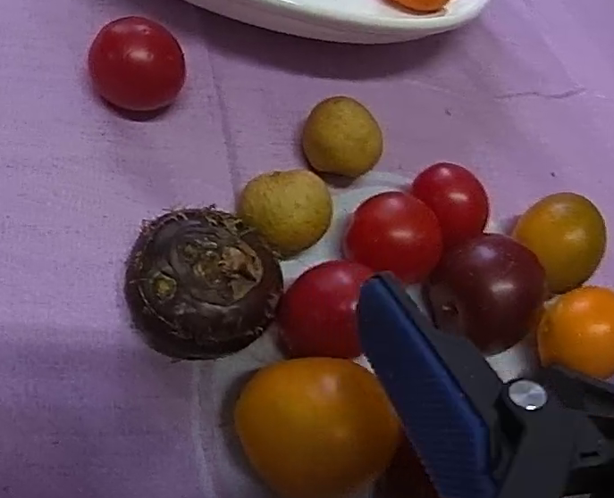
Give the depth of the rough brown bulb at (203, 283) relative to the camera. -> About 13.7 cm.
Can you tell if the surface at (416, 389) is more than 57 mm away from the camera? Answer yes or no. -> Yes.
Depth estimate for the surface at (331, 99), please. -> About 18.1 cm.
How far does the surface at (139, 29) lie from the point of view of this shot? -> About 15.5 cm.
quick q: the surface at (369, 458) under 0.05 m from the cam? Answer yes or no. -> No.
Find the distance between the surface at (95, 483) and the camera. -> About 12.2 cm.
